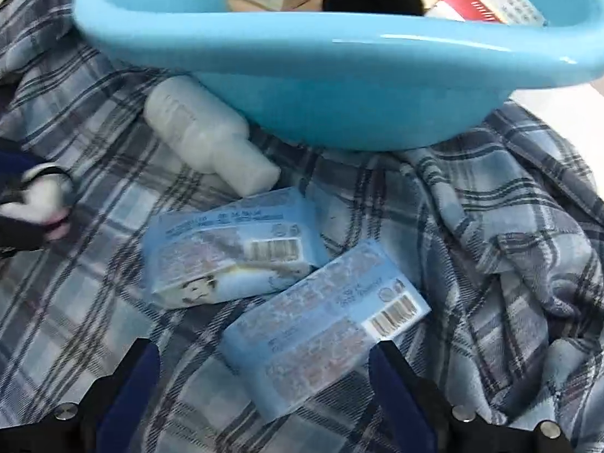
depth reading for the white bottle at (208, 135)	156 millimetres
breadth of the white bottle at (208, 135)	38 millimetres
camera-to-light blue basin at (345, 59) distance	63 millimetres
